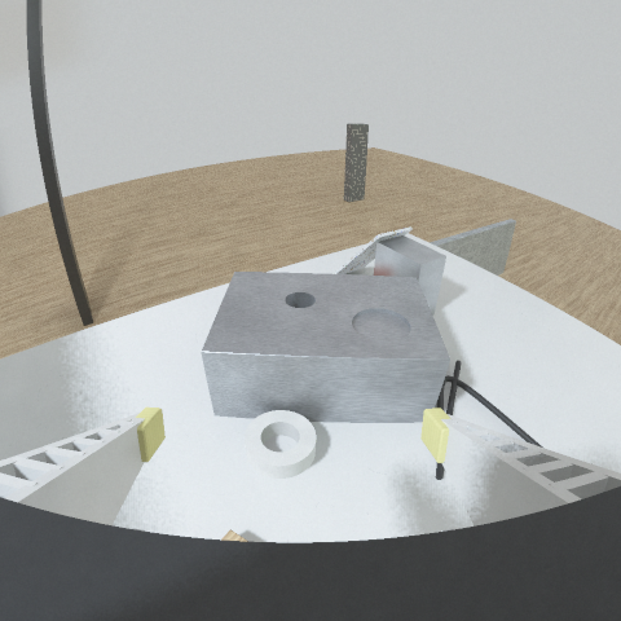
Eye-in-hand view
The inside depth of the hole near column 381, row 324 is 0.004 metres.
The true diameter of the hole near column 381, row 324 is 0.053 metres.
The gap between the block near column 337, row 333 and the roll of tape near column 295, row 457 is 0.004 metres.
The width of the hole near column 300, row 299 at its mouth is 0.030 metres.
